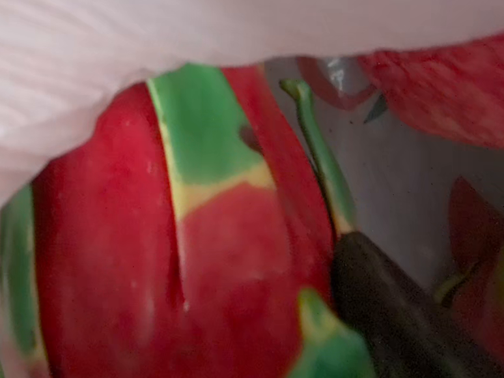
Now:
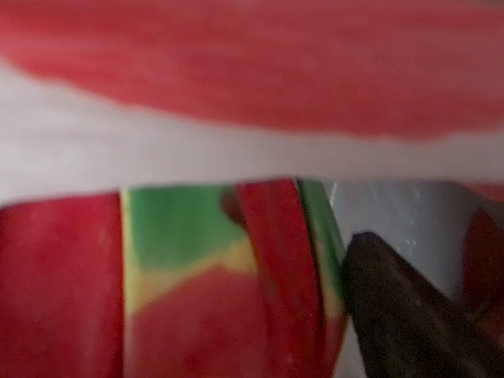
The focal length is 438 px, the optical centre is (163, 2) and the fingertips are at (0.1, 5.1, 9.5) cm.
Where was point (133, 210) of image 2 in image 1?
[172, 140]
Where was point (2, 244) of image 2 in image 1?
[66, 189]
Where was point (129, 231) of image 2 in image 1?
[171, 157]
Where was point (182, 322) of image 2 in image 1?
[221, 226]
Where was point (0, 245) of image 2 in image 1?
[64, 190]
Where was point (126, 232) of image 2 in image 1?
[168, 158]
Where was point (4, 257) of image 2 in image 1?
[70, 197]
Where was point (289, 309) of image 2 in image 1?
[304, 221]
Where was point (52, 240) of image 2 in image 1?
[108, 177]
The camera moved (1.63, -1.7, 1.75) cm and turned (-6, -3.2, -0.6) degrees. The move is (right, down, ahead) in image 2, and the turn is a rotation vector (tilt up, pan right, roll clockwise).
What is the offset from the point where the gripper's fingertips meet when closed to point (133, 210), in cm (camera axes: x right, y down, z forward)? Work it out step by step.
Same point in image 1: (172, 140)
Lens distortion: small
With the camera's turn undone = (172, 140) rotated by (6, 3.2, 0.6) degrees = (195, 92)
Disparity in y = 92 - 210 = -118 px
Pixels from centre = 92 - 2 = 90 px
Depth = (focal length * move down - pixels from centre * move ahead) / disparity = (438 * (-1.7) - 90 * 1.75) / (-118) = (-744.6 - 157.5) / (-118) = -902.1 / (-118) = 7.6 cm
Right of the camera ≈ -0.5 cm
Down from the camera ≈ 3.4 cm
From the fingertips = (right, down, depth) - fingertips = (-0.5, 3.4, 7.6) - (0.1, 5.1, 9.5) = (-0.6, -1.7, -1.9) cm
Between the fingers? no
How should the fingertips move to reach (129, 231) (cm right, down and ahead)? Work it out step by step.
Same point in image 1: (171, 157)
Lens distortion: small
With the camera's turn undone = (171, 157) rotated by (6, 3.2, 0.6) degrees = (194, 108)
Disparity in y = 108 - 231 = -123 px
Pixels from centre = 108 - 2 = 106 px
Depth = (focal length * move down - pixels from centre * move ahead) / disparity = (438 * (-1.7) - 106 * 1.75) / (-123) = (-744.6 - 185.5) / (-123) = -930.1 / (-123) = 7.6 cm
Right of the camera ≈ -0.6 cm
Down from the camera ≈ 3.7 cm
From the fingertips = (right, down, depth) - fingertips = (-0.6, 3.7, 7.6) - (0.1, 5.1, 9.5) = (-0.7, -1.4, -1.9) cm
Between the fingers? no
